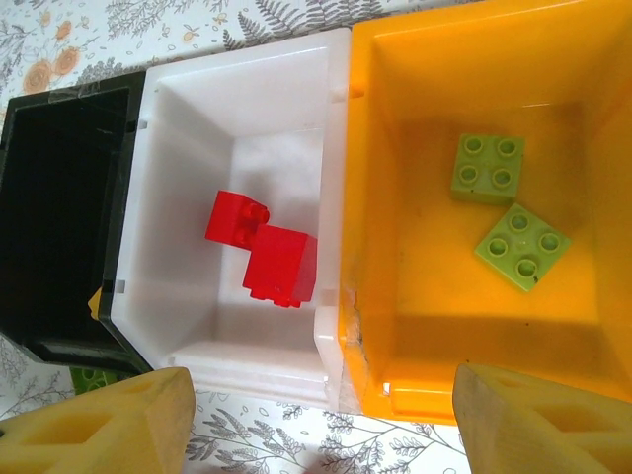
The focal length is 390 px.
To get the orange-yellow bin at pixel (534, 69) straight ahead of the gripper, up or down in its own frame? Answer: In gripper coordinates, pointing straight at the orange-yellow bin at pixel (534, 69) requires the gripper to move up.
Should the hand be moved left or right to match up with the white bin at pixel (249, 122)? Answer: With respect to the fingers, the white bin at pixel (249, 122) is located on the left.
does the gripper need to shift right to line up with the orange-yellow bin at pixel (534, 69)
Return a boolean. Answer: True
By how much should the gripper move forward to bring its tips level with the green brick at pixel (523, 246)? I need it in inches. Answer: Counting only the direction the gripper points, the green brick at pixel (523, 246) is ahead of the jaw tips by 3.7 in.
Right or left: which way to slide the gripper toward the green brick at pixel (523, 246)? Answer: With respect to the fingers, the green brick at pixel (523, 246) is located on the right.
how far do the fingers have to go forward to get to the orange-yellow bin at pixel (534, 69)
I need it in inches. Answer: In the gripper's forward direction, the gap from the tips to the orange-yellow bin at pixel (534, 69) measures 5.0 in.
